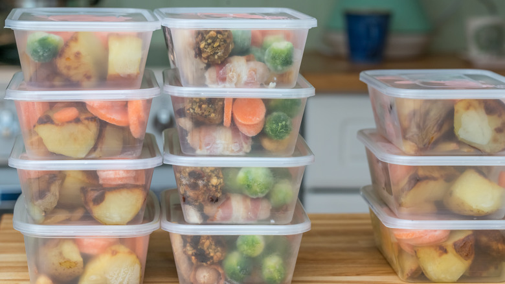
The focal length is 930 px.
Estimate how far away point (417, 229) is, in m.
0.801
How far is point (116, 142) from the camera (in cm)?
78.3
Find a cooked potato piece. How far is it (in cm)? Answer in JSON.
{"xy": [474, 195], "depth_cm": 79.4}
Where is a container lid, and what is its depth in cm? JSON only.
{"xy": [234, 19], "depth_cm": 77.9}
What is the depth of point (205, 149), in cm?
79.2
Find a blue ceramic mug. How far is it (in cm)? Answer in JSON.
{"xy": [367, 35], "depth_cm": 143.9}
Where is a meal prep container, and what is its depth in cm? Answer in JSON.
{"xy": [235, 45], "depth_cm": 76.9}
